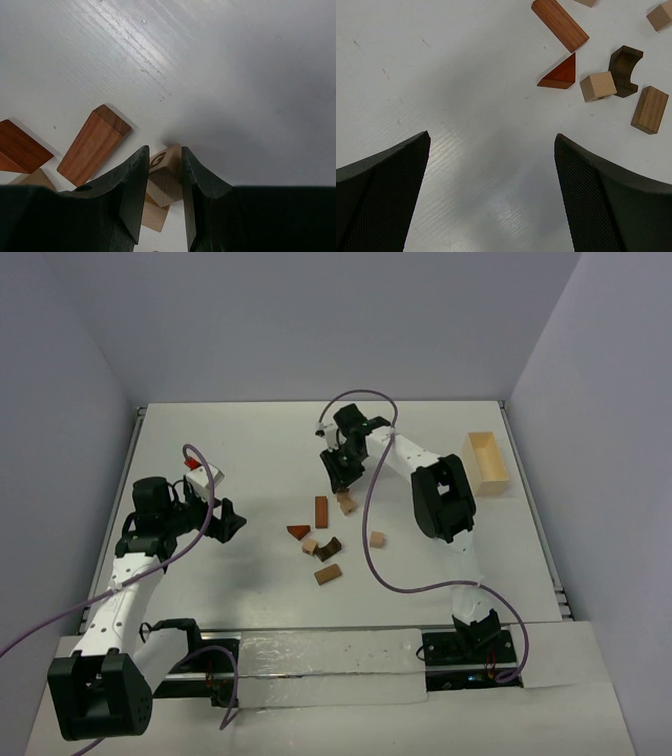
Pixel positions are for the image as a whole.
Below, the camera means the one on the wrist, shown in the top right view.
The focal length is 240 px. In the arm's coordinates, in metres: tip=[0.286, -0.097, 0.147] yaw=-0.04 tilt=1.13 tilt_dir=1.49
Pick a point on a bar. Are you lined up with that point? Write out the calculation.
Bar: pixel (560, 22)
Going straight down, the gripper lands at: (485, 152)
Offset right in the image: about 0.099 m
Offset up in the image: about 0.176 m
Image right, in the arm's axes = (cos(yaw), sin(yaw)) = (cos(-0.04), sin(-0.04)) = (0.999, -0.040)
Image up, in the arm's axes = (-sin(yaw), cos(yaw)) = (0.040, 0.999)
Move = offset right * image right + offset up * image up = 0.099 * (0.999, -0.040) + 0.176 * (0.040, 0.999) = (0.106, 0.172) m
Target = tip + move = (0.286, -0.097) + (0.106, 0.172) = (0.392, 0.075) m
Distance to move = sqrt(0.106^2 + 0.172^2) = 0.202 m
Lined up (within 0.02 m)? 0.202 >= 0.02, so no
